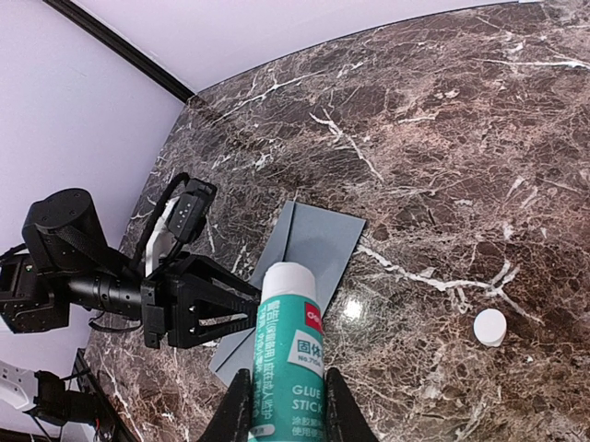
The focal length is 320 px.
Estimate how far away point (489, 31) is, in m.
0.281
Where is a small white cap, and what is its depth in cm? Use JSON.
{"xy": [490, 321], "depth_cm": 17.4}
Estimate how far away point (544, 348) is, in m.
0.156
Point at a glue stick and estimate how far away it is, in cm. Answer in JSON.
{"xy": [288, 407], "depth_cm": 7.3}
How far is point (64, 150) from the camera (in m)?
0.586
